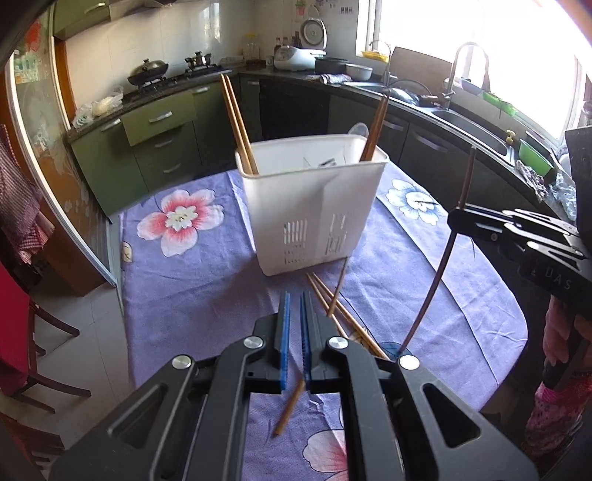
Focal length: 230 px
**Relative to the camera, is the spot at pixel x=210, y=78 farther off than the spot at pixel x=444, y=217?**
yes

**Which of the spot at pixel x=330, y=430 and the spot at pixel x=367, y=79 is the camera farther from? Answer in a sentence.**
That would be the spot at pixel x=367, y=79.

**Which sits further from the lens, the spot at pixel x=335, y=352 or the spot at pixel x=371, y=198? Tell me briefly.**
Farther: the spot at pixel x=371, y=198

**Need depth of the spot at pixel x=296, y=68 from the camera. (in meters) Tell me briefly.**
Looks like 1.109 m.

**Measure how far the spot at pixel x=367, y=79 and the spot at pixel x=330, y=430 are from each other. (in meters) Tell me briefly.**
About 1.428 m apart.

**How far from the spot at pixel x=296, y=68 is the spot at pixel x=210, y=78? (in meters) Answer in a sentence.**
I'd say 0.591 m.

